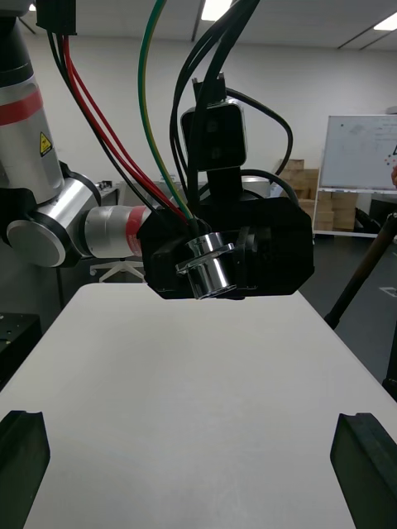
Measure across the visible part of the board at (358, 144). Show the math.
Physical size ≈ 91.8 cm
Edge pixels: (358, 116), (358, 188)
Apparent size = 188 - 116 = 72 px
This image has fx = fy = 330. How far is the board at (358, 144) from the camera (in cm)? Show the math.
Distance = focal length × physical size / apparent size = 330 × 91.8 / 72 = 420.8 cm
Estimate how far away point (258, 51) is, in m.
4.501
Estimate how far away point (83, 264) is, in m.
3.542
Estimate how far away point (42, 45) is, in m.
4.292
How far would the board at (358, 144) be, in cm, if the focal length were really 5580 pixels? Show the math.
Distance = focal length × physical size / apparent size = 5580 × 91.8 / 72 = 7114.5 cm
